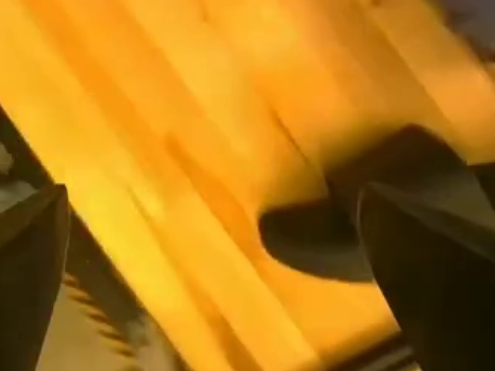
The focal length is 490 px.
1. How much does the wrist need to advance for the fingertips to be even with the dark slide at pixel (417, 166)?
approx. 6.0 in
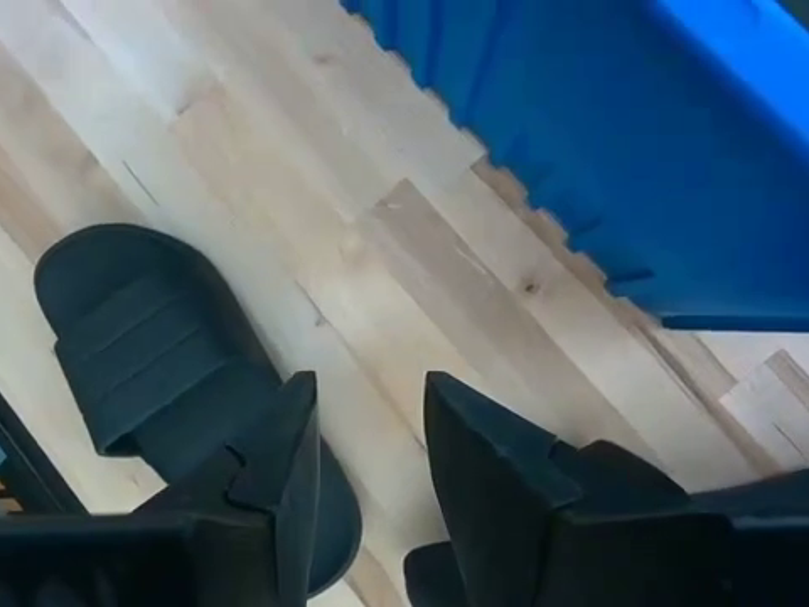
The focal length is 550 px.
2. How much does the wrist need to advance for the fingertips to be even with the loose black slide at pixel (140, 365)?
approx. 5.6 in
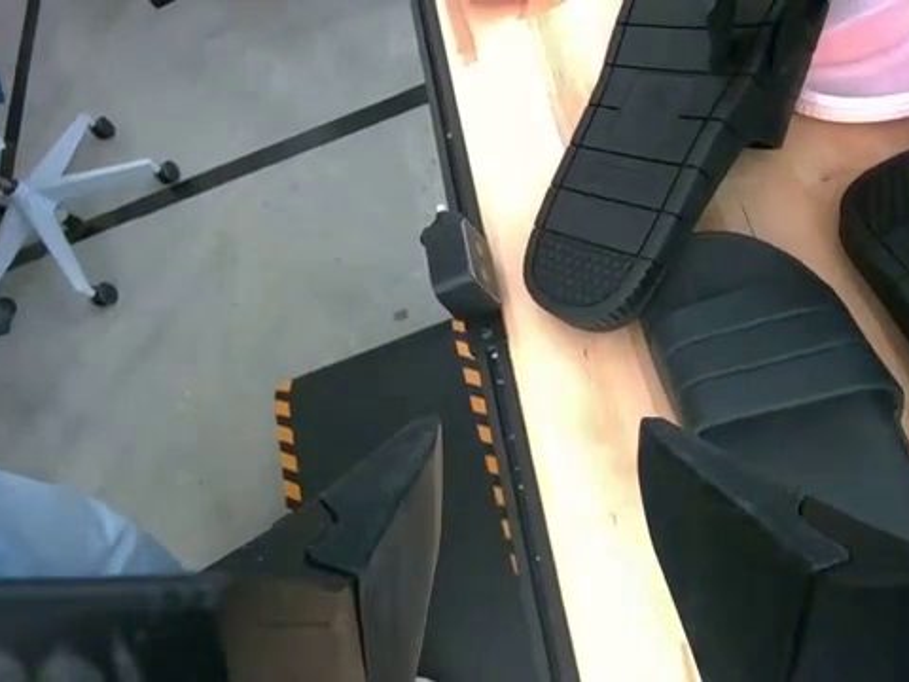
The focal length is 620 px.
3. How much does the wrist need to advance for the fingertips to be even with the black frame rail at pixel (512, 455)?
approx. 8.1 in
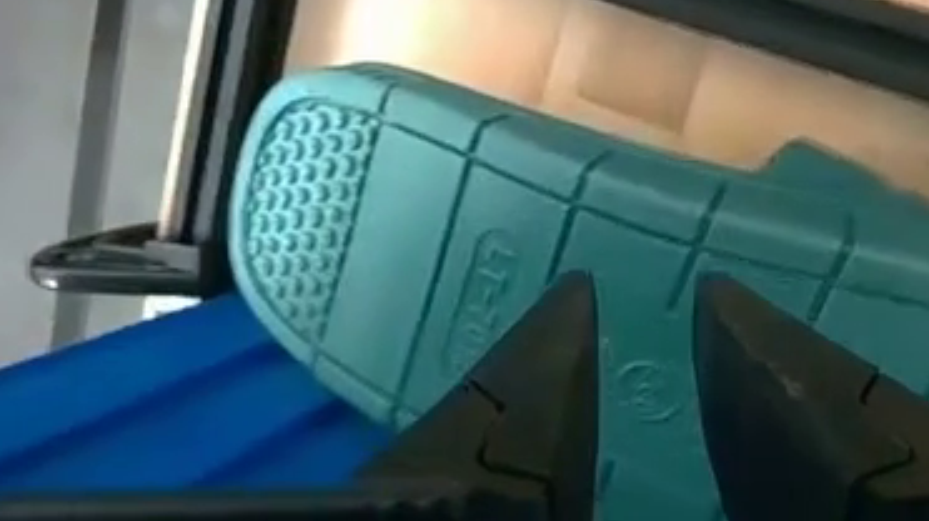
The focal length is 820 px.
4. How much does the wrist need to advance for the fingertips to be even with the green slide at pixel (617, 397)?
approx. 2.0 in
